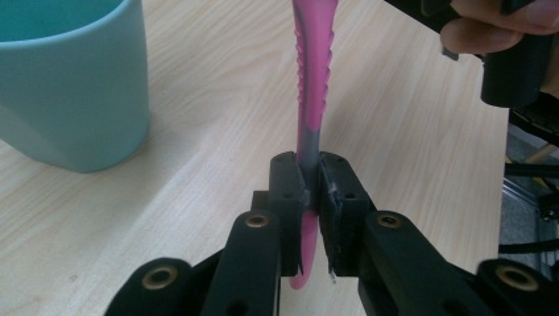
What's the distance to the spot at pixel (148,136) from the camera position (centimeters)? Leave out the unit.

19

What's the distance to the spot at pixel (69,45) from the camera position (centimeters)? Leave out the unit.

9

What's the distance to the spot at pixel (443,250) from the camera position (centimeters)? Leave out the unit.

21

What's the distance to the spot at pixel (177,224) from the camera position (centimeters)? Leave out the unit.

17

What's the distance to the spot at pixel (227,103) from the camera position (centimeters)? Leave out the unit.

22

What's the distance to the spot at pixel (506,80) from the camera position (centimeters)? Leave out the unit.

14

